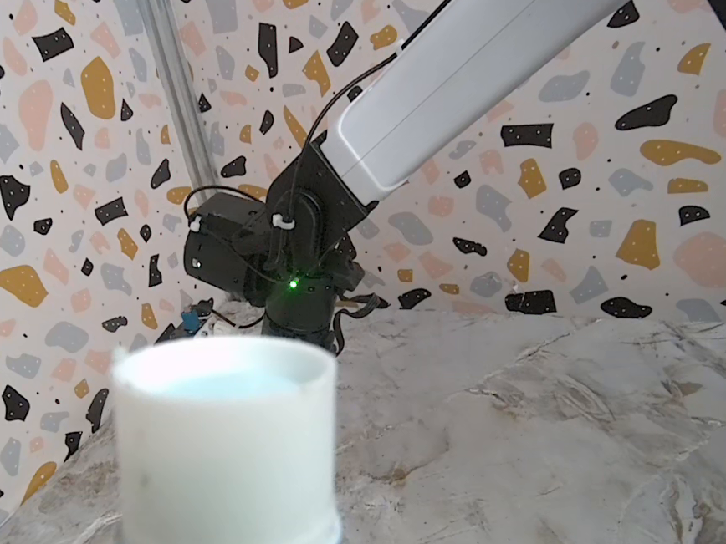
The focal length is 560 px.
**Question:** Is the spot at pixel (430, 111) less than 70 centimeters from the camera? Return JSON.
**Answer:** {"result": true}

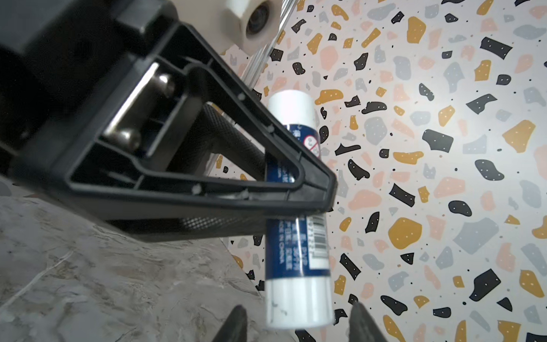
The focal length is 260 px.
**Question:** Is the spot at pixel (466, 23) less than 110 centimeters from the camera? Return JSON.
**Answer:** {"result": true}

